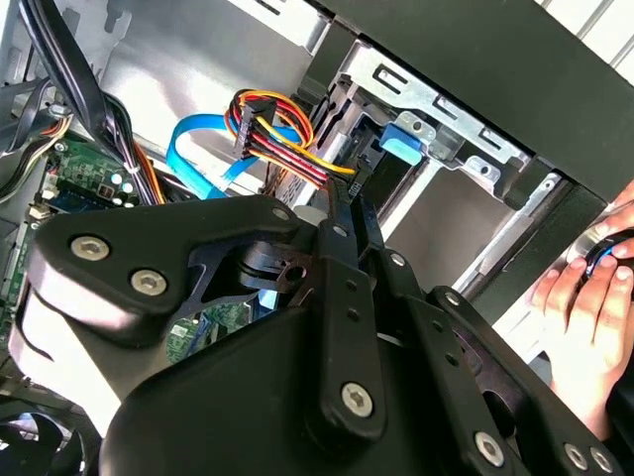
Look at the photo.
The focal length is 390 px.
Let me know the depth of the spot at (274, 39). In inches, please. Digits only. 10.8
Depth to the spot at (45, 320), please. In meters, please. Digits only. 0.070
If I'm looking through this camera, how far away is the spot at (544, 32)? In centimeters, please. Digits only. 12.5
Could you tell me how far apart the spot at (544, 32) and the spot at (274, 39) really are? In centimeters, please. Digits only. 19.6
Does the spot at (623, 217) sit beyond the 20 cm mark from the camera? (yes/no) yes
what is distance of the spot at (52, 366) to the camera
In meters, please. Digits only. 0.074
